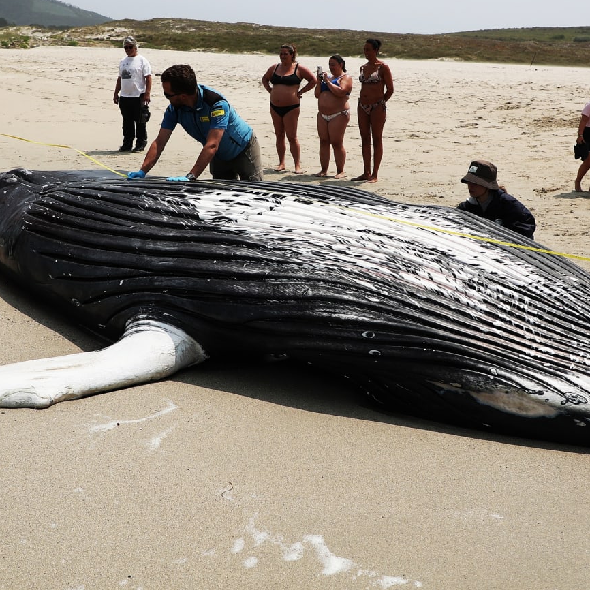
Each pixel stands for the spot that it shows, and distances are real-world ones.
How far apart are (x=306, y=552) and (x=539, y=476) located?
1228mm

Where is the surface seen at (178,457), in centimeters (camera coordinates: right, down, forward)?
(-52, 73, 360)

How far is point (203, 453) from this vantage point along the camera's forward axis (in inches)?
144

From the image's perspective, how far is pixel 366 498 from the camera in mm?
3407

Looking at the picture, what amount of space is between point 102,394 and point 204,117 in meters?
2.94

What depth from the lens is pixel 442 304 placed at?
14.1ft

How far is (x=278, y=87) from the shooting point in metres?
11.3

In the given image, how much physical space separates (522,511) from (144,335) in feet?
7.28

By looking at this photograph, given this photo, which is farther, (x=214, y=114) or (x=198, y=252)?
(x=214, y=114)

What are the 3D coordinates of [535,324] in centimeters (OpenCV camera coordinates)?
(126, 15, 426)

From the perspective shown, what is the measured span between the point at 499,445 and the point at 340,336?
0.95 metres

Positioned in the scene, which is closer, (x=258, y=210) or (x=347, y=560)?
(x=347, y=560)

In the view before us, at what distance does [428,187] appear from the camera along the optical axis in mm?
10214

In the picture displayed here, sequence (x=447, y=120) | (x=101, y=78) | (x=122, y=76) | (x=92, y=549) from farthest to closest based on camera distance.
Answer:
(x=101, y=78), (x=447, y=120), (x=122, y=76), (x=92, y=549)

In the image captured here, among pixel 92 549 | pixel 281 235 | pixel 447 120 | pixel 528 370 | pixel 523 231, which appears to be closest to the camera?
pixel 92 549

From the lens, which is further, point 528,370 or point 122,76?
point 122,76

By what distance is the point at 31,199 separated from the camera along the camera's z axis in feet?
19.3

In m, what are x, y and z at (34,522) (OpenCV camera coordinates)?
(-1.00, 0.87, 3.05)

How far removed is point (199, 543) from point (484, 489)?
4.21ft

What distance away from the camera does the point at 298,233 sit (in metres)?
4.81

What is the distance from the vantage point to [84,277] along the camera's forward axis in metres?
5.12

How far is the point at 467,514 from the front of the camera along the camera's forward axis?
11.0 feet

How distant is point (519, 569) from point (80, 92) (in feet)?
60.3
